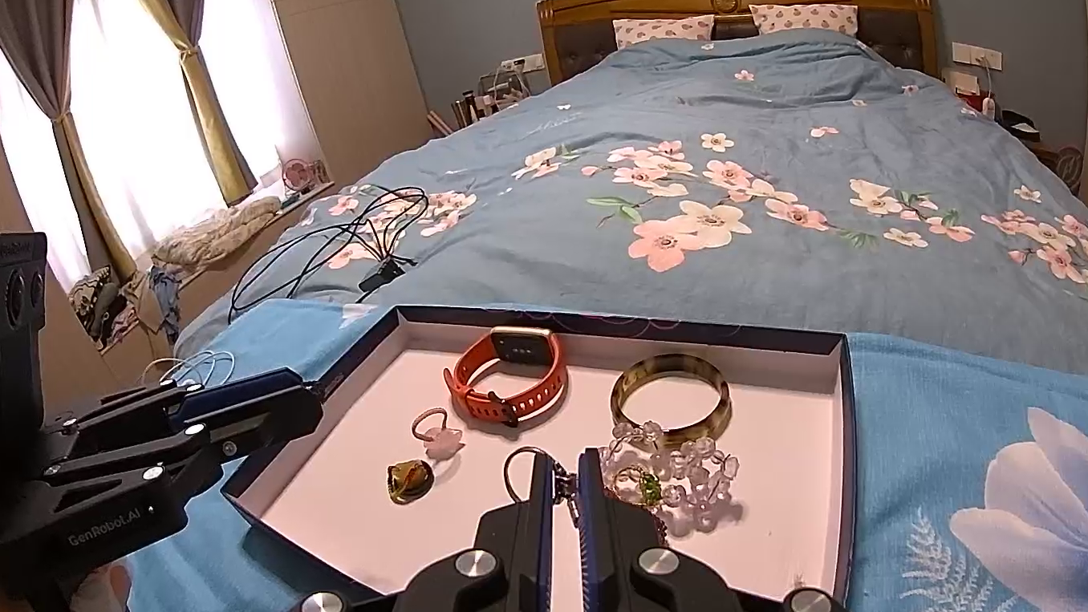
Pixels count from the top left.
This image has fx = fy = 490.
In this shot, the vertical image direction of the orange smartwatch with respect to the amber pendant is up.
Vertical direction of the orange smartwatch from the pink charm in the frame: up
